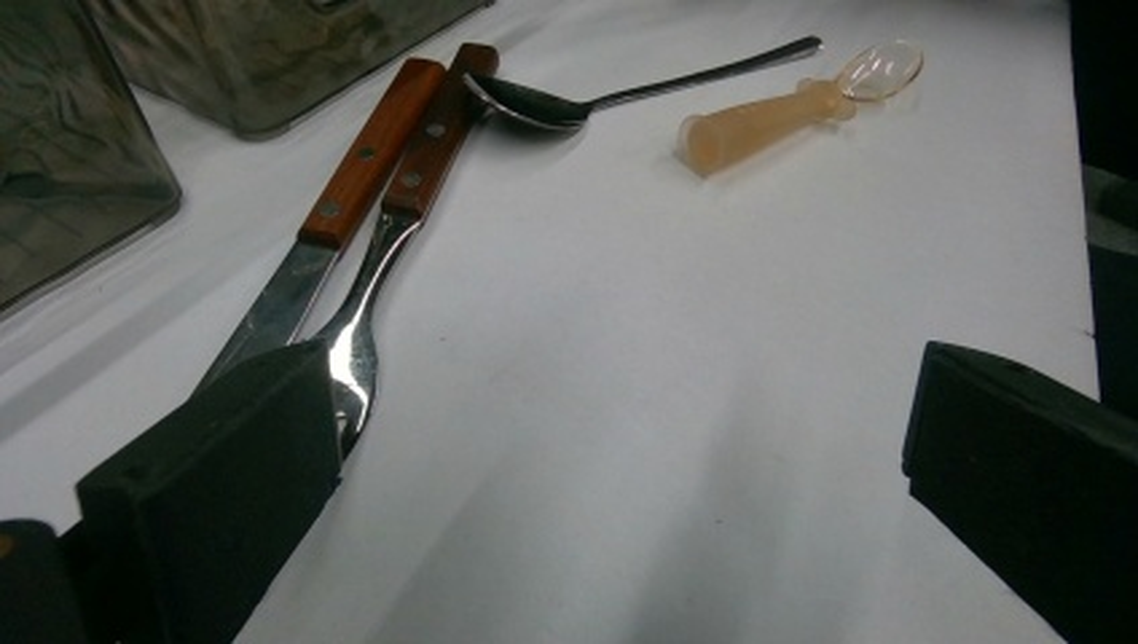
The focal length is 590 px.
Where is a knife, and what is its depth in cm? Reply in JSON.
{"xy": [267, 328], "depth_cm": 14.7}
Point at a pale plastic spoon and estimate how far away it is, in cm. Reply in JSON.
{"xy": [726, 135], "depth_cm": 20.0}
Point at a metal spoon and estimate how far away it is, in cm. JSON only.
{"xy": [543, 111], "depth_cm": 20.8}
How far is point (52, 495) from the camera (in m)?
0.122
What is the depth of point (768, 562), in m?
0.128
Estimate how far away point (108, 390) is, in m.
0.138
